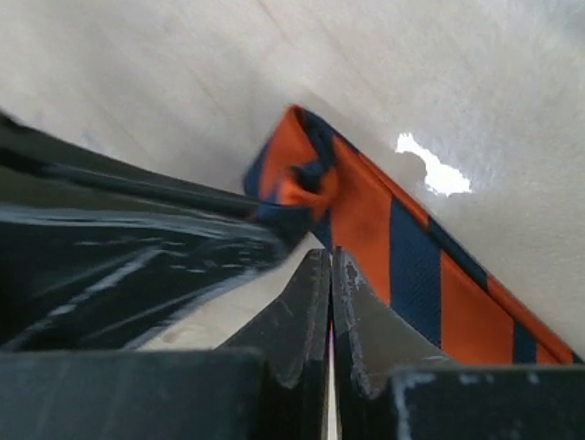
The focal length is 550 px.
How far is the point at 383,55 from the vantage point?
0.188m

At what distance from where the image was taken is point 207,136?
0.238m

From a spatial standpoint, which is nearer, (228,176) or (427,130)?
(427,130)

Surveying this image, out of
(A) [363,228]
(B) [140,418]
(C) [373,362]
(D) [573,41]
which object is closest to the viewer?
(B) [140,418]

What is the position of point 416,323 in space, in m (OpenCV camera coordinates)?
(0.042, 0.035, 0.184)

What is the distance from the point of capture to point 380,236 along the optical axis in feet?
0.637

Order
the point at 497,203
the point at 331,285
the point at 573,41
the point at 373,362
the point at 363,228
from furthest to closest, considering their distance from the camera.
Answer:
1. the point at 363,228
2. the point at 497,203
3. the point at 573,41
4. the point at 331,285
5. the point at 373,362

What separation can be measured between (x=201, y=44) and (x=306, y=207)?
0.344ft

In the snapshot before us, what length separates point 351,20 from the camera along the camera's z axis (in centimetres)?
19.3

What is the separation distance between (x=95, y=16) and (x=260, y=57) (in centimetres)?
10.0

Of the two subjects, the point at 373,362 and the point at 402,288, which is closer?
the point at 373,362

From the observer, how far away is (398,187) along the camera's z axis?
7.59 inches

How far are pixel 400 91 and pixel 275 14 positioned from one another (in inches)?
2.37

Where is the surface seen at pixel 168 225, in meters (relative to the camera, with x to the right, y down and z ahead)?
(-0.033, 0.001, 0.150)

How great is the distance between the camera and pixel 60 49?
0.283m

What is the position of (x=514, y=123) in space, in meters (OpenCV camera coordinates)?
(0.070, -0.030, 0.167)

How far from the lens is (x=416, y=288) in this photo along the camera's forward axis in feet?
0.609

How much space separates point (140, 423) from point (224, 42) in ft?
0.695

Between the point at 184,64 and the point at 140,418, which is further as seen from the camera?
the point at 184,64

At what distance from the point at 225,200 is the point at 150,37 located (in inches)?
4.79

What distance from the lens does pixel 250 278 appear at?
168 millimetres

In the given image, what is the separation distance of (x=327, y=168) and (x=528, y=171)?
6.8 centimetres

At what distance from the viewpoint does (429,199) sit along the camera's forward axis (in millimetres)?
187
